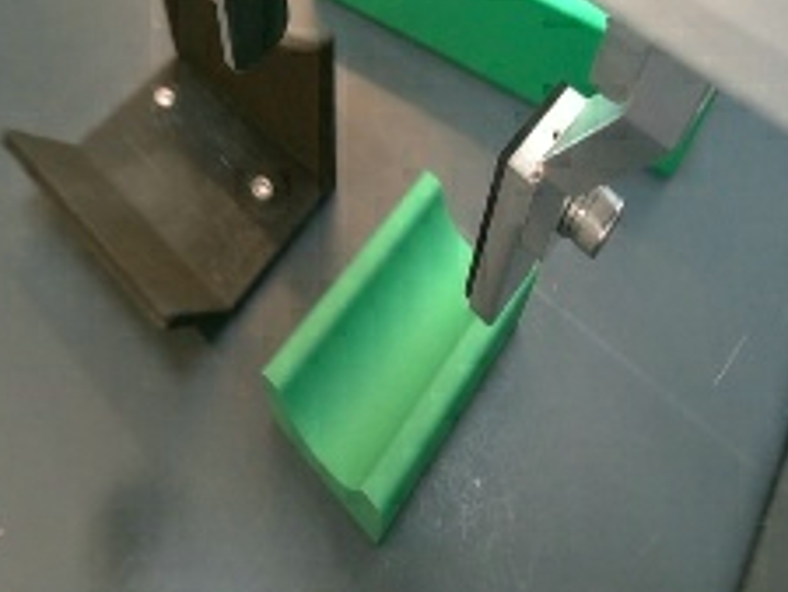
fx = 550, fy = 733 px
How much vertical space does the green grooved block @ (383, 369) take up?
approx. 3.5 cm
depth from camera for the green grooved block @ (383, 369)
approx. 22.3 cm
